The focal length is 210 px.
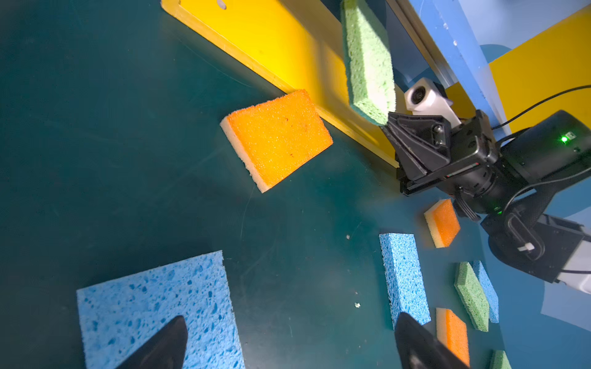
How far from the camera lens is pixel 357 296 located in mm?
241

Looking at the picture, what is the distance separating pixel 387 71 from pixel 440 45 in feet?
0.172

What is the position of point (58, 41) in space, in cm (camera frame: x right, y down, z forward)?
(-14.7, -9.5, 13.1)

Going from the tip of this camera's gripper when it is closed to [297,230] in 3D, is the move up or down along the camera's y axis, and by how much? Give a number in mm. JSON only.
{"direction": "up", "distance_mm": 22}

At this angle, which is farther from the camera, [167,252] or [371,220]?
[371,220]

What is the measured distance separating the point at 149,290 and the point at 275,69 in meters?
0.222

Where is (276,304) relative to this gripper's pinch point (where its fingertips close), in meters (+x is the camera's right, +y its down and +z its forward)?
(-0.012, 0.033, 0.085)

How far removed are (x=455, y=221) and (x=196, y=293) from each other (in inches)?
20.42

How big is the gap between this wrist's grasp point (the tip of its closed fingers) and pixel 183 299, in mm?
75

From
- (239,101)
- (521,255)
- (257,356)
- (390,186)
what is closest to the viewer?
(257,356)

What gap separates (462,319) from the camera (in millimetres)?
410

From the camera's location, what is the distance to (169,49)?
0.566 ft

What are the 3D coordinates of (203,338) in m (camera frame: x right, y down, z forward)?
(-0.056, 0.081, 0.131)

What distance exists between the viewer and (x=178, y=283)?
0.423ft

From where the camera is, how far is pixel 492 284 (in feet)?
1.936

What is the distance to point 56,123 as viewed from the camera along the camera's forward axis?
0.401ft

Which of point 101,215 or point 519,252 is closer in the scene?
point 101,215

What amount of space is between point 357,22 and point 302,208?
175 millimetres

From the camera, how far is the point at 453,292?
41.0 cm

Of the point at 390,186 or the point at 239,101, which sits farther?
the point at 390,186

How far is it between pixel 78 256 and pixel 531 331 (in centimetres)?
88.4

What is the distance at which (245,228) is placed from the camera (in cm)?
17.7

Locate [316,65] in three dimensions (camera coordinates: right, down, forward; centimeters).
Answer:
(3.3, -16.7, 27.3)

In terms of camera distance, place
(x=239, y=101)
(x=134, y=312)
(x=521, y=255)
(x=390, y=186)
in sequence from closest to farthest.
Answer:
(x=134, y=312)
(x=239, y=101)
(x=521, y=255)
(x=390, y=186)

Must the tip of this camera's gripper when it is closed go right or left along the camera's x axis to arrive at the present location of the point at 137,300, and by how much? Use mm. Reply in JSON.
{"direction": "left", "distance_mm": 86}

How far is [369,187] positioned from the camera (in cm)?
30.8

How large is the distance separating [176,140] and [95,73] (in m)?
0.060
